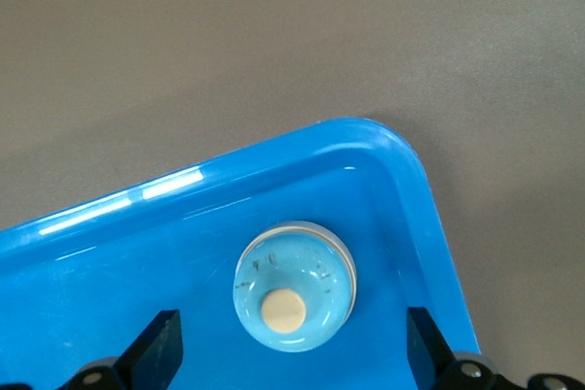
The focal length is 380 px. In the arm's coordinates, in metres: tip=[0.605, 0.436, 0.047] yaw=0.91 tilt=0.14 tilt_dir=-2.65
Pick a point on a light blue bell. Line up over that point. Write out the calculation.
Light blue bell: pixel (294, 286)
Spot straight below the gripper: (295, 311)
Error right in the image ≈ -0.002 m
Error up in the image ≈ 0.010 m
Image right, in the arm's axes = (cos(yaw), sin(yaw)) = (cos(0.91), sin(0.91)) = (0.614, 0.790)
Image up, in the arm's axes = (-sin(yaw), cos(yaw)) = (-0.790, 0.614)
Move = error right × image right + error up × image up = -0.002 × (0.614, 0.790) + 0.010 × (-0.790, 0.614) = (-0.009, 0.005) m
New position = tip + move = (0.605, 0.436) + (-0.009, 0.005) = (0.596, 0.441) m
Distance to move = √((-0.009)² + 0.005²) = 0.010 m
Lined up before moving (within 0.02 m)? 0.010 < 0.02, so yes
